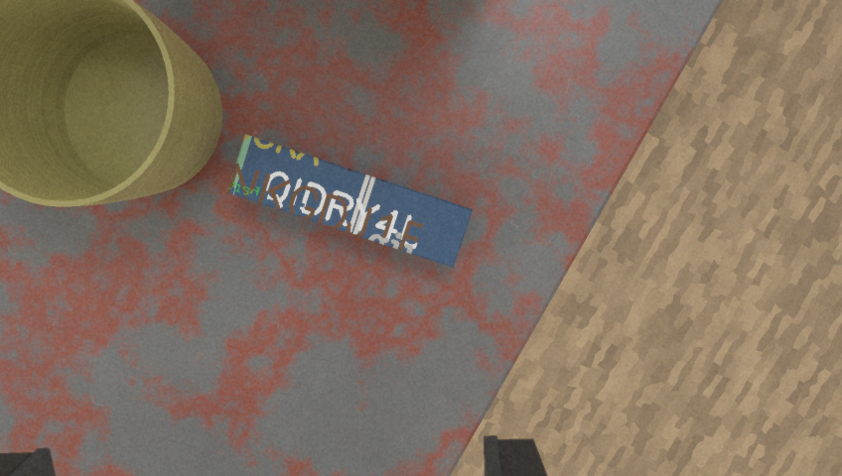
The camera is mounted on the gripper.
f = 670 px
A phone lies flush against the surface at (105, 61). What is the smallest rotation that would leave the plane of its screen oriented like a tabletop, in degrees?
0 degrees
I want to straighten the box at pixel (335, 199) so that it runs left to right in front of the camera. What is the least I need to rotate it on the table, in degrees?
18 degrees
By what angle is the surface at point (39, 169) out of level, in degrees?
86 degrees
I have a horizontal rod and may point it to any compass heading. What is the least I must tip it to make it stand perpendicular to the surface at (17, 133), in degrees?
4 degrees
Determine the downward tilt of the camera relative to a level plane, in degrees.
86 degrees
